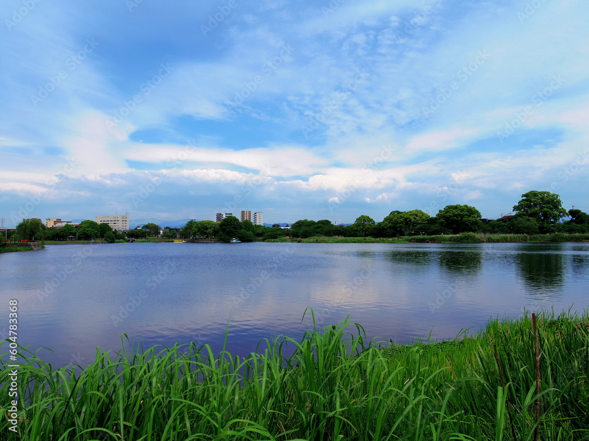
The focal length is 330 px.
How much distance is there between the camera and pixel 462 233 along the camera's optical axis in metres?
66.9

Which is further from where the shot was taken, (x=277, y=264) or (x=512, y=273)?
(x=277, y=264)

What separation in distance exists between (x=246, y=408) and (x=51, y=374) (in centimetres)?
192

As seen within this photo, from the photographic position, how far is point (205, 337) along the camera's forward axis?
8.87 metres

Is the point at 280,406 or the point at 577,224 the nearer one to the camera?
the point at 280,406

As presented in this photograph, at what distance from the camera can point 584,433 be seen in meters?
2.80

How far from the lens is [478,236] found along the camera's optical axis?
205ft

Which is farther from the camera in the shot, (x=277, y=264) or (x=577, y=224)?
(x=577, y=224)

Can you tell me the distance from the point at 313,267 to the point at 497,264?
14.3 meters

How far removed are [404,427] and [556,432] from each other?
1389 mm

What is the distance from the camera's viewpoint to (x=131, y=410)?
2578 mm

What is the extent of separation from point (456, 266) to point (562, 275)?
6.53 metres

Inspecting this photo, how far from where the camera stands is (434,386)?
3373mm

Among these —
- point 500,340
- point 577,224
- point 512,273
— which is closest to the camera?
point 500,340

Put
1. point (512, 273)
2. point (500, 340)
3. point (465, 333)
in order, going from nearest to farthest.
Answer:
point (500, 340) → point (465, 333) → point (512, 273)

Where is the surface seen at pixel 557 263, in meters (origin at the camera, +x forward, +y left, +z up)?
(24.70, -19.75, -3.25)

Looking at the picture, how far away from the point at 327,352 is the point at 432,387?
1132 millimetres

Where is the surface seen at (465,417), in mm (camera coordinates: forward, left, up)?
(2689, -1394, -1611)

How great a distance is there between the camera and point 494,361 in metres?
3.65

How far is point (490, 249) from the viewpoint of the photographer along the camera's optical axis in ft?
145

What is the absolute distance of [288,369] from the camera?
11.7 ft

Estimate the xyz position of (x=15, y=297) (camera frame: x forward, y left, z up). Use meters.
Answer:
(14.35, 12.17, -3.35)

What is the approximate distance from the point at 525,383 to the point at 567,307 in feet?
33.8
